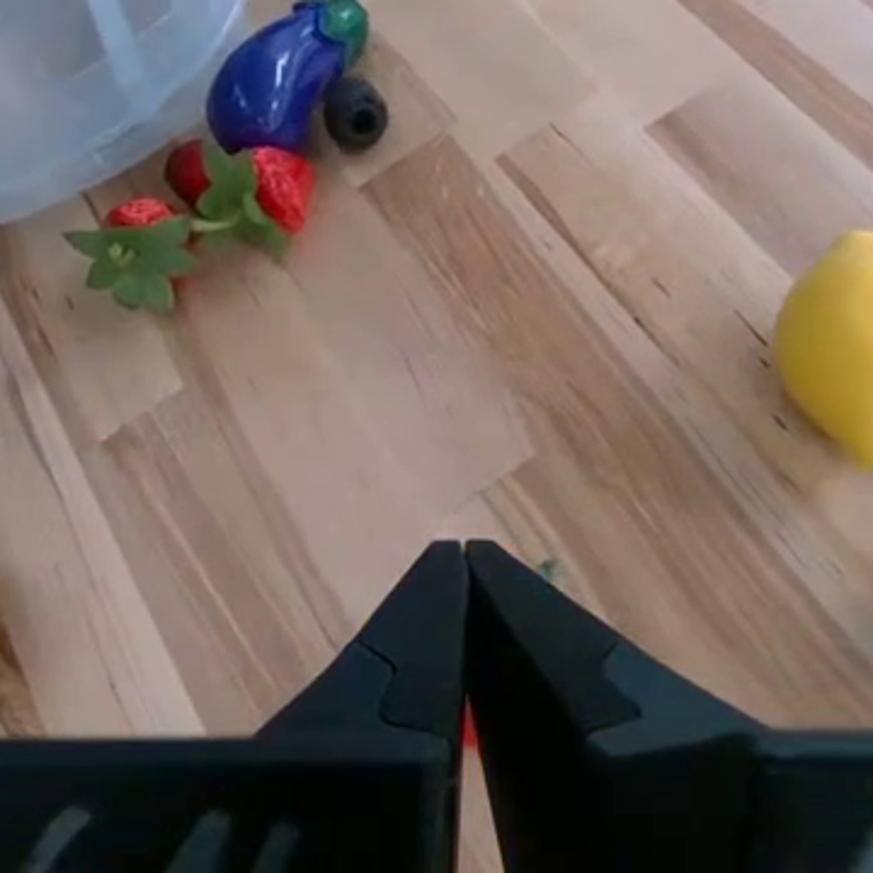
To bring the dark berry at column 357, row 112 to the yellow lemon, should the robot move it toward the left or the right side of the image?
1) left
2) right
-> 2
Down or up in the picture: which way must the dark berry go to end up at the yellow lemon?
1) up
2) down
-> 2
